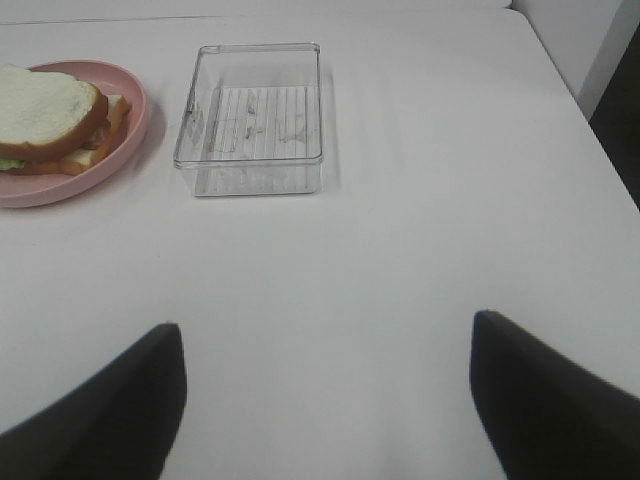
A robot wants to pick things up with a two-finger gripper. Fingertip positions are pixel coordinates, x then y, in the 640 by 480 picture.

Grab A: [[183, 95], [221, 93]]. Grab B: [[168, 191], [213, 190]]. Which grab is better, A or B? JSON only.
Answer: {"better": "A", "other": "slips"}

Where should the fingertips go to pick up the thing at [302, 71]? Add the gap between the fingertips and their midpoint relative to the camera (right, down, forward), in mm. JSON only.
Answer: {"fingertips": [[169, 120], [222, 122]], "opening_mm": 54, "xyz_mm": [-126, -102, 509]}

